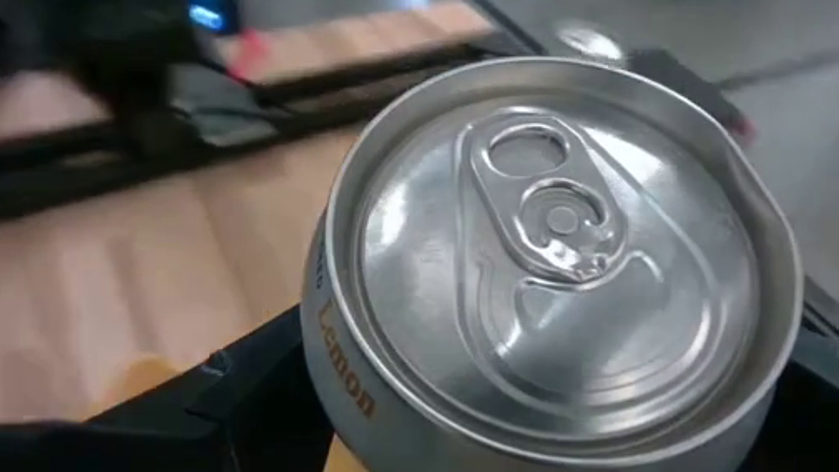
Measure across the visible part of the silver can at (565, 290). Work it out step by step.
Real size ≈ 6.1 cm
Edges: (306, 290), (799, 290)
Size in pixels = 799 − 306 = 493 px
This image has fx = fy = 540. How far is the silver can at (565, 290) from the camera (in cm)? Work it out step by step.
Distance = focal length × real size / size in pixels = 540 × 6.1 / 493 = 6.7 cm
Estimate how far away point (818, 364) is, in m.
0.07
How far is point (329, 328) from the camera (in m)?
0.07
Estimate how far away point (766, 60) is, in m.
2.67
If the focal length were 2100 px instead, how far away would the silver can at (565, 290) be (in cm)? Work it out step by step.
Distance = focal length × real size / size in pixels = 2100 × 6.1 / 493 = 26.0 cm
